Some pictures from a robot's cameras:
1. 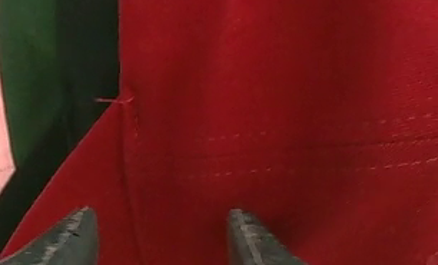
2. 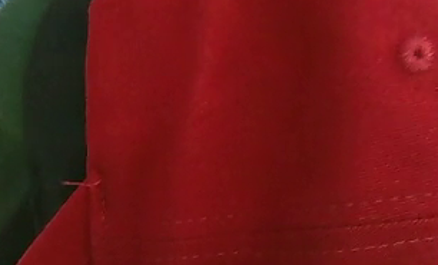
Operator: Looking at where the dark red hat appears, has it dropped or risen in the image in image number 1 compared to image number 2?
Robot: Risen.
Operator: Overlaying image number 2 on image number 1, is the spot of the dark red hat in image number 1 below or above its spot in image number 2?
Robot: Above.
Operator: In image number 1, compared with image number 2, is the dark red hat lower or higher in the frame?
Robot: Higher.
